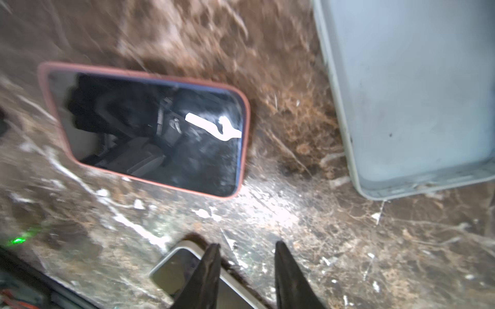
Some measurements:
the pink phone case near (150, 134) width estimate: 7.5 cm.
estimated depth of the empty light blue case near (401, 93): 9.4 cm.
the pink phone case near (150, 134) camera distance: 12.3 cm.
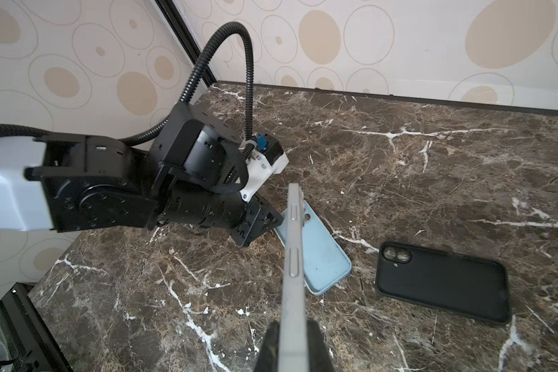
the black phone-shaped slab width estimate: 7.2 cm.
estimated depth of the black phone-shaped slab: 30.0 cm.
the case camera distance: 36.4 cm.
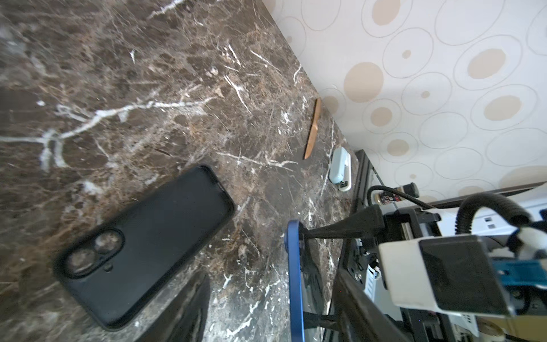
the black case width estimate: 7.5 cm.
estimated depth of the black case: 17.5 cm.
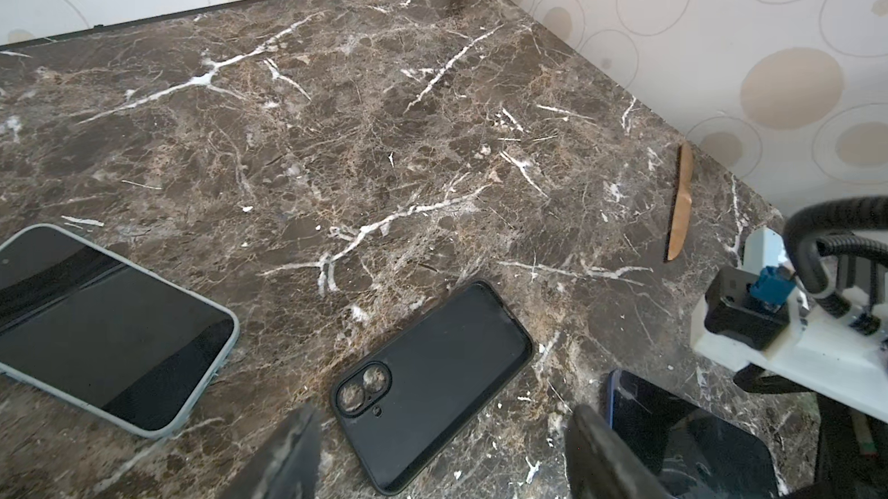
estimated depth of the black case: 27.0 cm.
